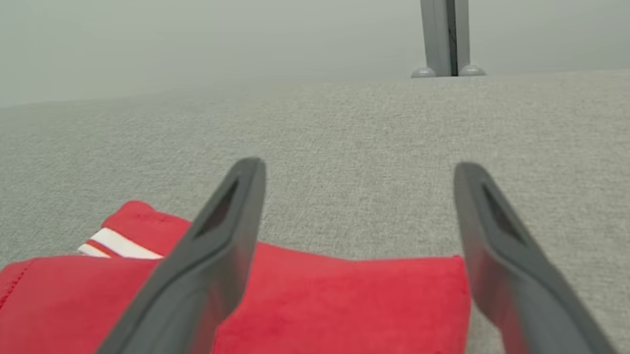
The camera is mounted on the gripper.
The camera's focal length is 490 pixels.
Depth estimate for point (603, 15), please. 23 inches
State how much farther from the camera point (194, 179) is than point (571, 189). 3 inches
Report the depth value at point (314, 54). 29 inches
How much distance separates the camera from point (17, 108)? 22 inches
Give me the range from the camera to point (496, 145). 11 inches
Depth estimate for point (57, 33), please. 35 inches
